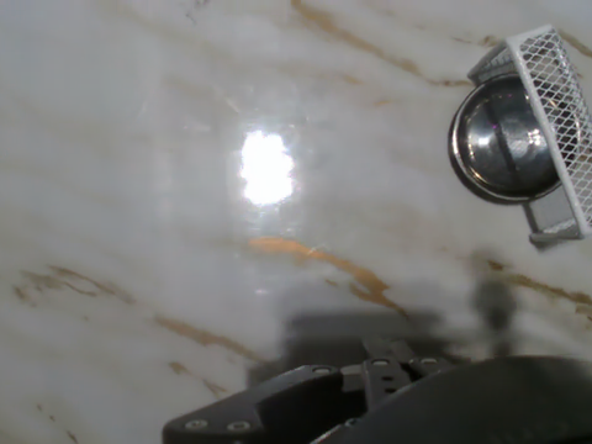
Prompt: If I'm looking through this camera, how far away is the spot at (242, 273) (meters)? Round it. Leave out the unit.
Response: 0.35

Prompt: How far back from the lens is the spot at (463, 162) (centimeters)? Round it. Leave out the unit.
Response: 35

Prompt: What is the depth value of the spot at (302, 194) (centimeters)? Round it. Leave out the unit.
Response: 35

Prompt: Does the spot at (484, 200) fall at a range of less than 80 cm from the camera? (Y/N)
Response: Y

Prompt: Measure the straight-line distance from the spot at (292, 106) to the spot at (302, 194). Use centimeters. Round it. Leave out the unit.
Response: 6

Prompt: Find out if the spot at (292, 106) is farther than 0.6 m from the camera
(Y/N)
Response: N

